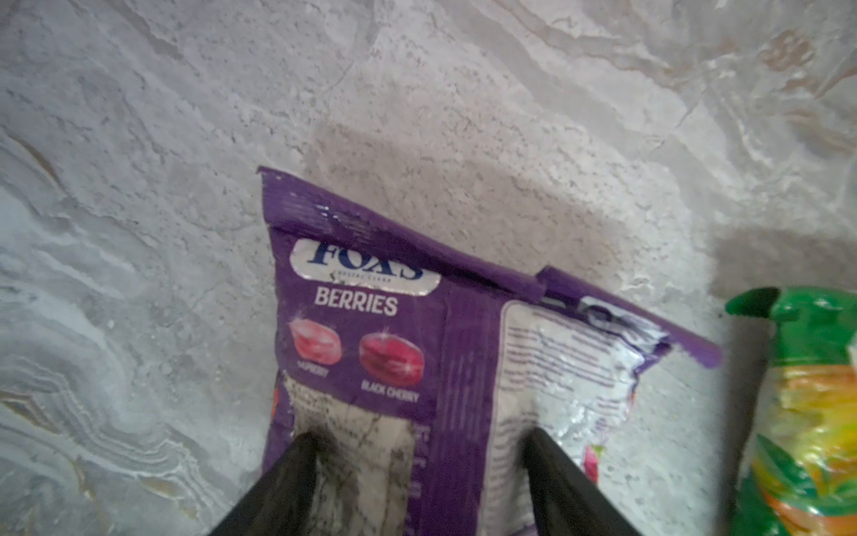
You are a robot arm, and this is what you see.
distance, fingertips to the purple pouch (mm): 37
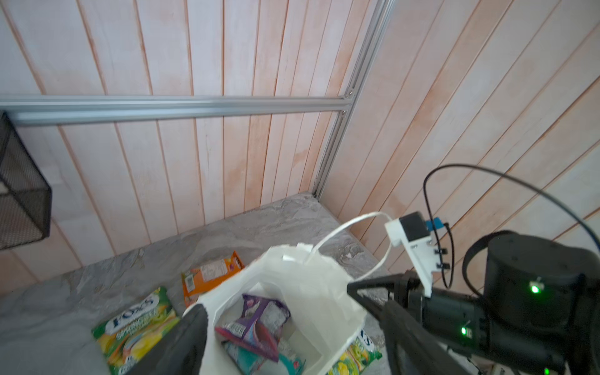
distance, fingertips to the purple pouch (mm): 366
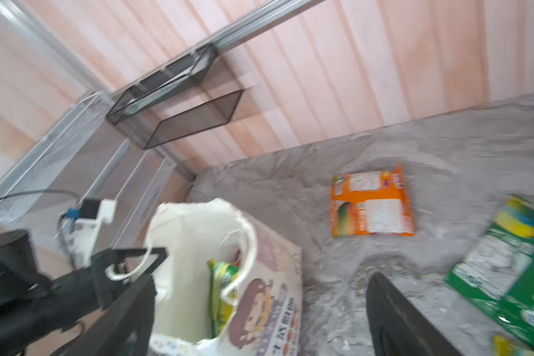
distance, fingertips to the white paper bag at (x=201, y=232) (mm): 402
